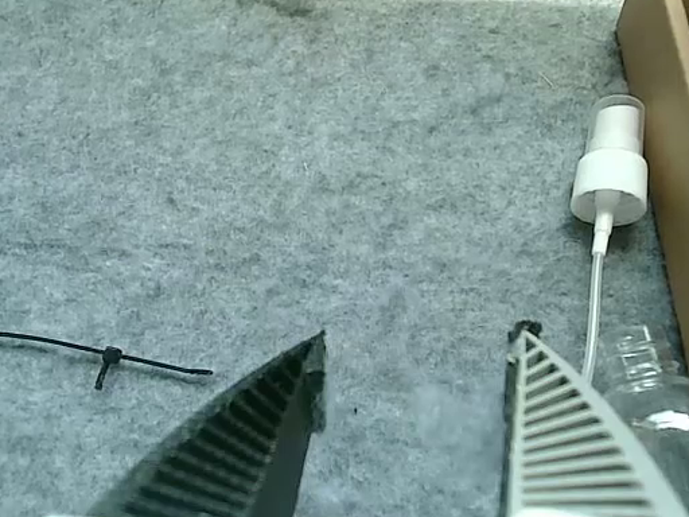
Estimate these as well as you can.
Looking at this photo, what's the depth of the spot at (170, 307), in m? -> about 0.208 meters
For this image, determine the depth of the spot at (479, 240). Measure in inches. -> about 8.2 inches
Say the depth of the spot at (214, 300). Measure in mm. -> about 207 millimeters
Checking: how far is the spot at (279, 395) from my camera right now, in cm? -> about 11.5 centimeters
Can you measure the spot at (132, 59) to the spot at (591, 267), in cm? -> about 19.4 centimeters
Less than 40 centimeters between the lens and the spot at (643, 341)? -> yes
